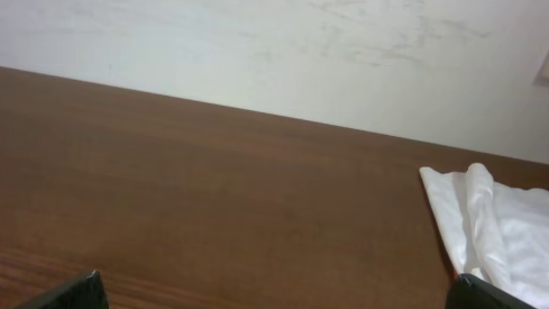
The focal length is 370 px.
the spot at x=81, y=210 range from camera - 35.6 centimetres
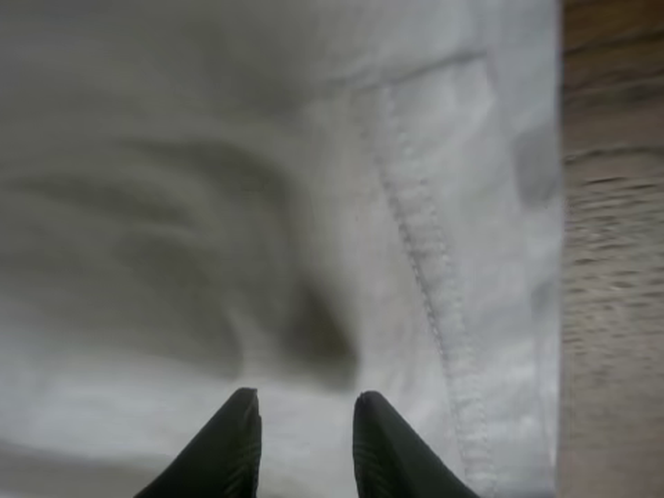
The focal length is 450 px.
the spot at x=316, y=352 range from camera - 10.7 centimetres
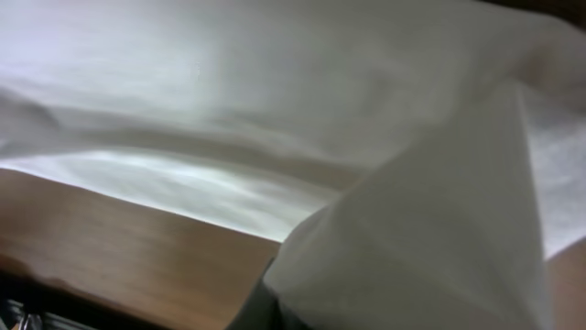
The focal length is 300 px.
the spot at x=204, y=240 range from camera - 21.8 centimetres
